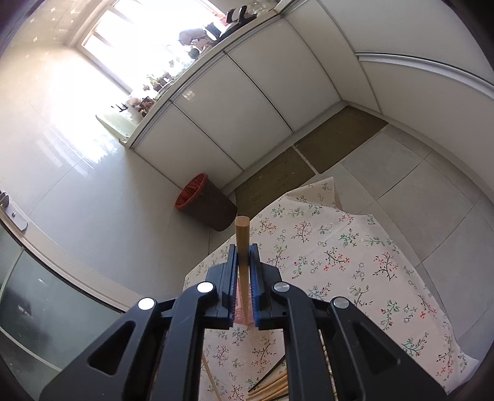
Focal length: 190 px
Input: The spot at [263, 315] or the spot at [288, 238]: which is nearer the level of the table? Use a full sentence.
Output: Of the spot at [263, 315] and the spot at [288, 238], the spot at [288, 238] is lower.
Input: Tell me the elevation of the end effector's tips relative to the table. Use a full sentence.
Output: The tool tip's height over the table is 10.2 in.
